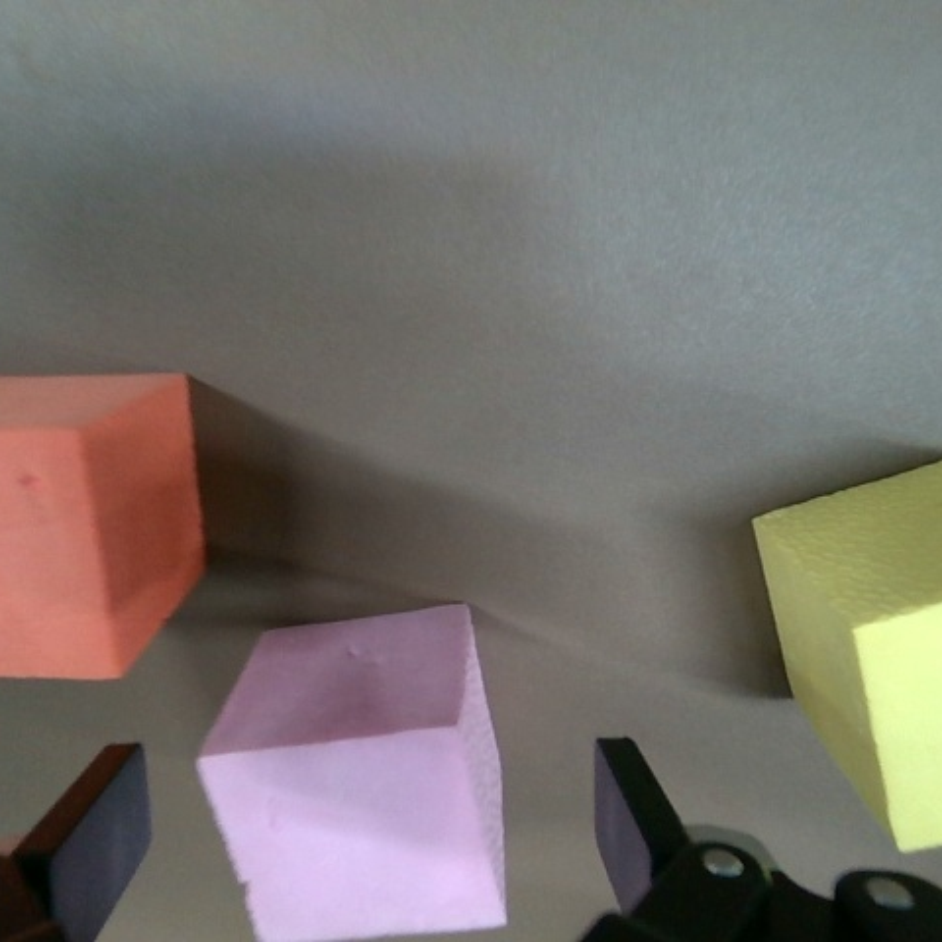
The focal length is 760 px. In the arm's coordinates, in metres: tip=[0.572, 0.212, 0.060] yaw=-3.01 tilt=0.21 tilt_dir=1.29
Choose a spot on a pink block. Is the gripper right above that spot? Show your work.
Pink block: at (350, 766)
Going straight down, the gripper lands at: (376, 735)
Gap right in the image ≈ -0.005 m
Gap up in the image ≈ -0.005 m
Image right, in the arm's axes = (cos(yaw), sin(yaw)) = (cos(-3.01), sin(-3.01)) = (-0.991, -0.131)
Image up, in the arm's axes = (-sin(yaw), cos(yaw)) = (0.131, -0.991)
Move = gap right × image right + gap up × image up = -0.005 × (-0.991, -0.131) + (-0.005) × (0.131, -0.991) = (0.004, 0.006) m
Target = tip + move = (0.572, 0.212) + (0.004, 0.006) = (0.576, 0.218) m
Distance to move = √(0.004² + 0.006²) = 0.007 m
Lined up (within 0.02 m)? 0.007 < 0.02, so yes
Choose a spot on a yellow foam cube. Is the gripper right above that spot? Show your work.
Yellow foam cube: at (909, 577)
Going straight down, the gripper lands at: (376, 735)
Gap right in the image ≈ 0.115 m
Gap up in the image ≈ 0.035 m
Image right, in the arm's axes = (cos(yaw), sin(yaw)) = (cos(-3.01), sin(-3.01)) = (-0.991, -0.131)
Image up, in the arm's axes = (-sin(yaw), cos(yaw)) = (0.131, -0.991)
Move = gap right × image right + gap up × image up = 0.115 × (-0.991, -0.131) + 0.035 × (0.131, -0.991) = (-0.109, -0.050) m
Target = tip + move = (0.572, 0.212) + (-0.109, -0.050) = (0.463, 0.162) m
Distance to move = √((-0.109)² + (-0.050)²) = 0.120 m
Lined up (within 0.02 m)? 0.120 ≥ 0.02, so no
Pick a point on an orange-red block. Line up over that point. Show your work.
Orange-red block: at (10, 519)
Going straight down, the gripper lands at: (376, 735)
Gap right in the image ≈ -0.075 m
Gap up in the image ≈ 0.051 m
Image right, in the arm's axes = (cos(yaw), sin(yaw)) = (cos(-3.01), sin(-3.01)) = (-0.991, -0.131)
Image up, in the arm's axes = (-sin(yaw), cos(yaw)) = (0.131, -0.991)
Move = gap right × image right + gap up × image up = -0.075 × (-0.991, -0.131) + 0.051 × (0.131, -0.991) = (0.081, -0.041) m
Target = tip + move = (0.572, 0.212) + (0.081, -0.041) = (0.653, 0.171) m
Distance to move = √(0.081² + (-0.041)²) = 0.091 m
Lined up before moving (within 0.02 m)? 0.091 ≥ 0.02, so no
